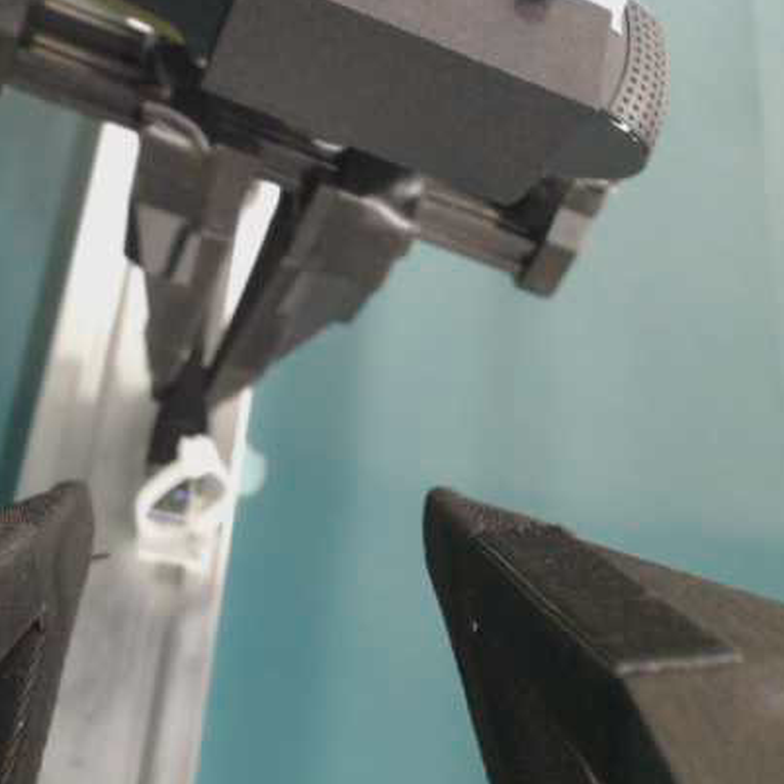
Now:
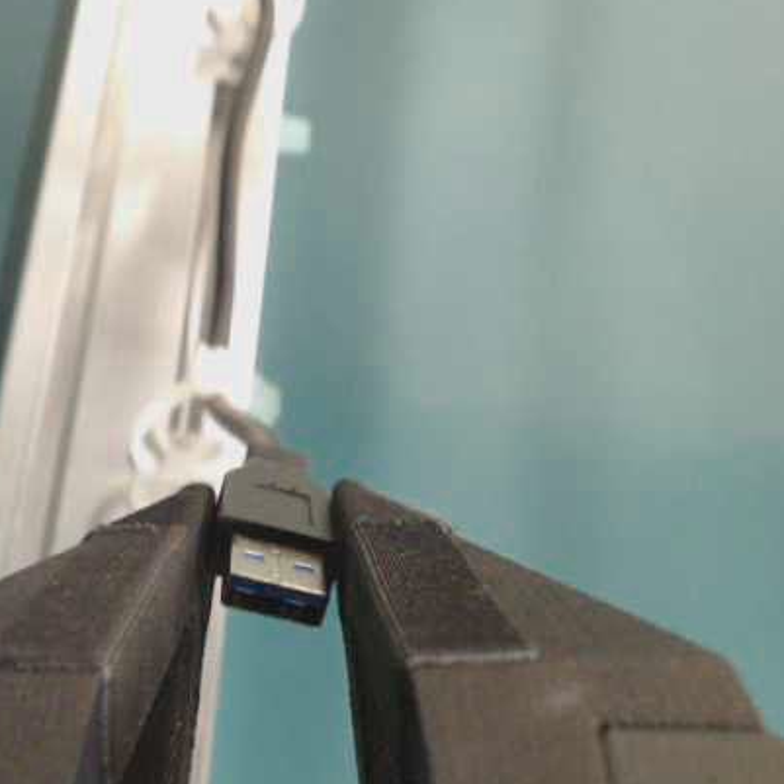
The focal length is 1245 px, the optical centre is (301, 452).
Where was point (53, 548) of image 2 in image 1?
hidden
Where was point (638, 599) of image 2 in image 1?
hidden
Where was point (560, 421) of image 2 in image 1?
[506, 496]
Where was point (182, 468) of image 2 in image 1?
[184, 533]
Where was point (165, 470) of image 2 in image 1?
[166, 534]
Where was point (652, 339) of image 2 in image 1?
[590, 427]
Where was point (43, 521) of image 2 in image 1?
hidden
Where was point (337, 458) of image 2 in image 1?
[311, 521]
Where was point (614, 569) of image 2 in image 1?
hidden
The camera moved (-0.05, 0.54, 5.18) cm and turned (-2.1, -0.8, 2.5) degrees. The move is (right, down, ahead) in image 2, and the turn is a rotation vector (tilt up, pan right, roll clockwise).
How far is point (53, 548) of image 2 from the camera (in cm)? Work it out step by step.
Same point in image 1: hidden, so can't triangulate
Estimated depth ≈ 28.1 cm
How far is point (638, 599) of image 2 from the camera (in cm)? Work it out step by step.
Same point in image 1: hidden, so can't triangulate
Estimated depth ≈ 32.7 cm
